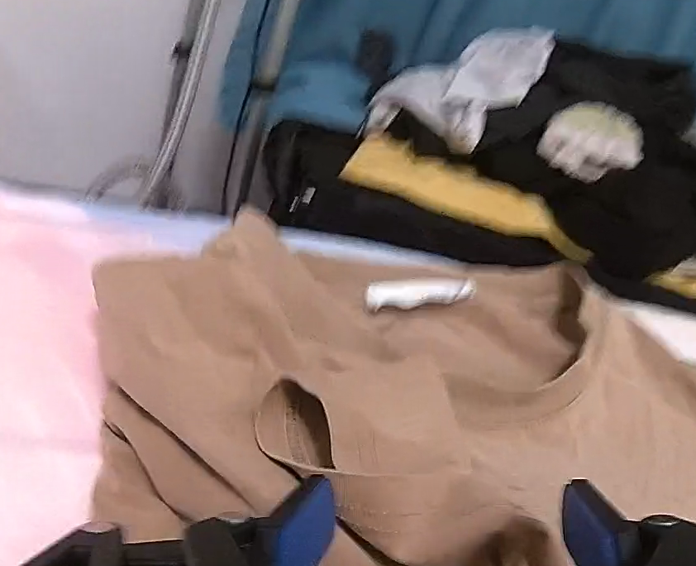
Say which is nearer to the lens: the spot at pixel <327, 280> or the spot at pixel <535, 164>. Tell me briefly.
=> The spot at pixel <327, 280> is nearer.
What distance is the spot at pixel <659, 203> from the camera at in centimetres? Tell me briefly.
=> The spot at pixel <659, 203> sits about 89.5 centimeters away.
Work out which of the spot at pixel <584, 201> and the spot at pixel <337, 18> is closer to the camera. Tell me briefly.
=> The nearer one is the spot at pixel <584, 201>.
